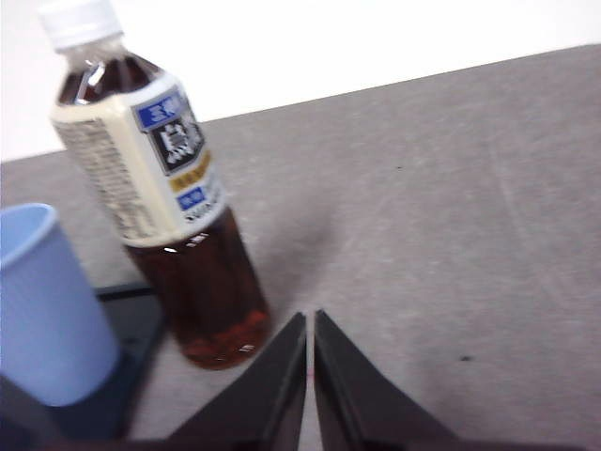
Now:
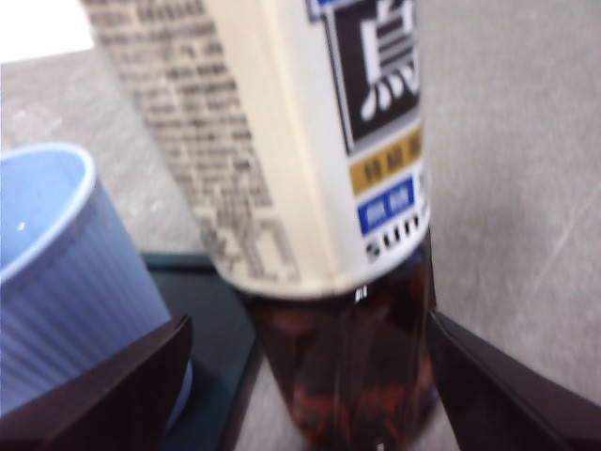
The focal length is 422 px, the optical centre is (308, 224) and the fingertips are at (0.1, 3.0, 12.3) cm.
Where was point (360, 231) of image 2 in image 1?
[181, 209]
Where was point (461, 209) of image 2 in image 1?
[296, 234]
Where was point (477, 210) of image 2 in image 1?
[305, 233]
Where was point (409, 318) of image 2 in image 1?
[226, 262]
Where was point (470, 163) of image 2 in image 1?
[304, 208]
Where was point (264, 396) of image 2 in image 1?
[167, 352]
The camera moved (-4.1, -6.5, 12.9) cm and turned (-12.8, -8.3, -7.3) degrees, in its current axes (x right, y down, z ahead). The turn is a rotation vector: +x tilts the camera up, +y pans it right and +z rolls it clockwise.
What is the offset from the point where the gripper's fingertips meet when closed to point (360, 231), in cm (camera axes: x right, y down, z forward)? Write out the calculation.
Match in image 1: (181, 209)
Lens distortion: small
Without the rotation = (181, 209) rotated by (12.8, 8.3, 7.3) degrees = (251, 102)
Parallax in y = 102 - 231 = -129 px
Pixels from centre = 102 - 224 = -122 px
Depth = (focal length * move down - pixels from centre * move ahead) / parallax = (422 * (-6.5) - (-122) * 12.9) / (-129) = (-2743 - (-1573.8)) / (-129) = -1169.2 / (-129) = 9.1 cm
Right of the camera = (x - centre x) * depth / focal length = (360 - 308) * 9.1 / 422 = 1.1 cm
Down from the camera = (y - centre y) * depth / focal length = (231 - 224) * 9.1 / 422 = 0.2 cm
Offset = (right, down, depth) - fingertips = (1.1, 0.2, 9.1) - (0.1, 3.0, 12.3) = (1.0, -2.8, -3.2) cm
Would the fingertips close on that exact spot? no
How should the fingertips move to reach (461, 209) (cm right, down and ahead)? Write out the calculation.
Match in image 1: (296, 234)
Lens distortion: small
Without the rotation = (296, 234) rotated by (12.8, 8.3, 7.3) degrees = (363, 141)
Parallax in x = 363 - 461 = -98 px
Pixels from centre = 363 - 308 = 55 px
Depth = (focal length * move right - pixels from centre * move ahead) / parallax = (422 * (-4.1) - 55 * 12.9) / (-98) = (-1730.2 - 709.5) / (-98) = -2439.7 / (-98) = 24.9 cm
Right of the camera = (x - centre x) * depth / focal length = (461 - 308) * 24.9 / 422 = 9.0 cm
Down from the camera = (y - centre y) * depth / focal length = (209 - 224) * 24.9 / 422 = -0.9 cm
Offset = (right, down, depth) - fingertips = (9.0, -0.9, 24.9) - (0.1, 3.0, 12.3) = (8.9, -3.9, 12.6) cm
Would the fingertips close on that exact spot? no
